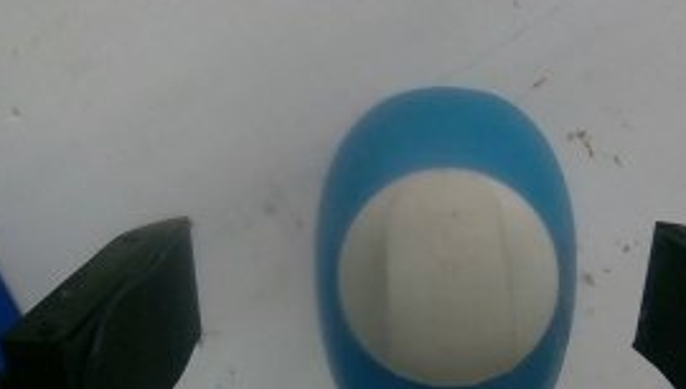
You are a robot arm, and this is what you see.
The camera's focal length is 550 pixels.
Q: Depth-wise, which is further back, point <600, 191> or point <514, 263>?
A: My answer is point <600, 191>.
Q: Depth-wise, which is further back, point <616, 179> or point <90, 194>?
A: My answer is point <90, 194>.
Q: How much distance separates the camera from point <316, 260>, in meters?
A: About 0.270 m.
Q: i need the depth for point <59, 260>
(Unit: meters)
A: Somewhere near 0.297 m.
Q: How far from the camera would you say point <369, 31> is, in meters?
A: That's 0.273 m.
